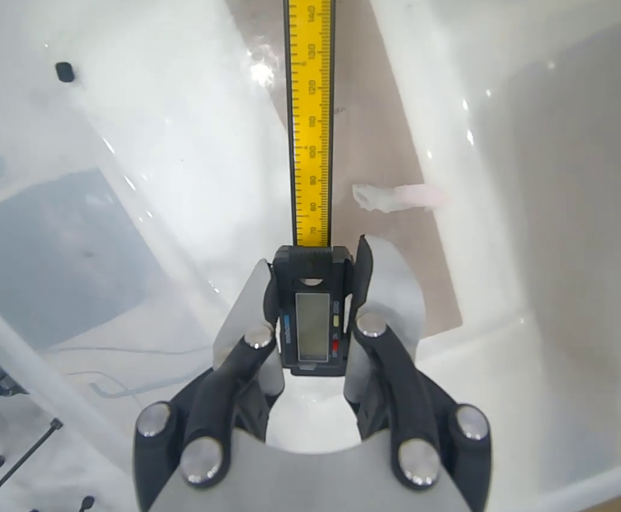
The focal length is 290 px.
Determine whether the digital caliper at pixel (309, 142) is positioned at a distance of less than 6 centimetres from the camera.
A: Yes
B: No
B

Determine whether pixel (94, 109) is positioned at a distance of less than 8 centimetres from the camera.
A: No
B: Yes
A

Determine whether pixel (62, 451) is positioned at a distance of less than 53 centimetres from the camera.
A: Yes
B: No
B

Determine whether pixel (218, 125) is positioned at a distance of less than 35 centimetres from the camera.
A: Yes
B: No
A

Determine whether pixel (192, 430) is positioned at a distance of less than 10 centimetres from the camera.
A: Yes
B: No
A

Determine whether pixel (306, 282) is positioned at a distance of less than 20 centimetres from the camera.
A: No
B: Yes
B

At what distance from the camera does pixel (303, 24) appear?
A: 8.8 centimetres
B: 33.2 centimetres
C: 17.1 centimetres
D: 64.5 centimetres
A

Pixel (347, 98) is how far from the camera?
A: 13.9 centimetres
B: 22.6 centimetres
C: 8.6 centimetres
A

